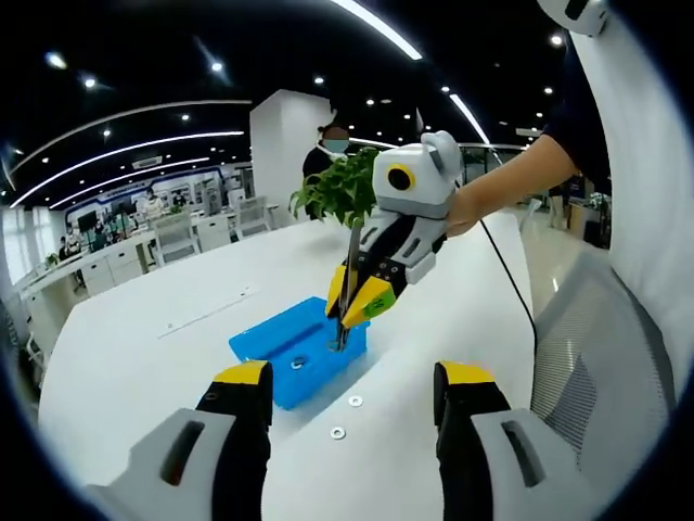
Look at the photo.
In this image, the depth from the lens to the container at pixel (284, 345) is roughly 0.329 m.
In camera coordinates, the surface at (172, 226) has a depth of 1.826 m.
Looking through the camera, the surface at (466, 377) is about 0.084 m away.
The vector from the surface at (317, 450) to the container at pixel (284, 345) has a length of 0.185 m.
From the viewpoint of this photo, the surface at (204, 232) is 2.216 m away.
